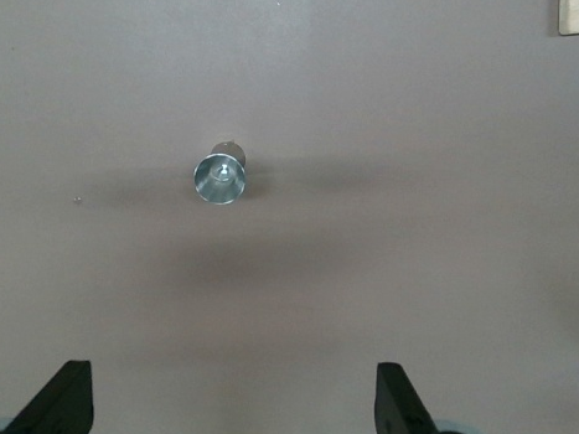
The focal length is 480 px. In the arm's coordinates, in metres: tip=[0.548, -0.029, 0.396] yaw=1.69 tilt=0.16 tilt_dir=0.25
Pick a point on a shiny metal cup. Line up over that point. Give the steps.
Shiny metal cup: at (220, 176)
Where the gripper would land: (250, 156)
Offset right in the picture ≈ -0.027 m
Offset up in the picture ≈ 0.003 m
Picture right, in the arm's axes = (cos(yaw), sin(yaw)) = (cos(1.69), sin(1.69)) = (-0.119, 0.993)
Picture up, in the arm's axes = (-sin(yaw), cos(yaw)) = (-0.993, -0.119)
Move = offset right × picture right + offset up × picture up = -0.027 × (-0.119, 0.993) + 0.003 × (-0.993, -0.119) = (0.000, -0.027) m
Target = tip + move = (0.548, -0.029) + (0.000, -0.027) = (0.548, -0.056) m
Distance to move = √(0.000² + (-0.027)²) = 0.027 m
Lined up before the move (within 0.02 m)? 0.027 ≥ 0.02, so no
